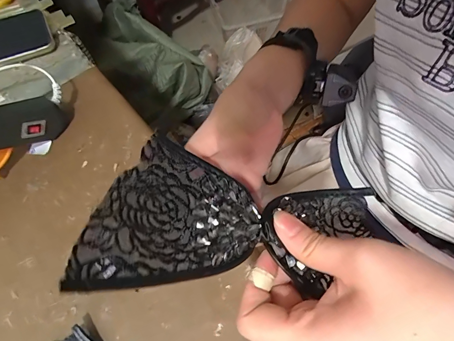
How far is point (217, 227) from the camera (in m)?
0.181
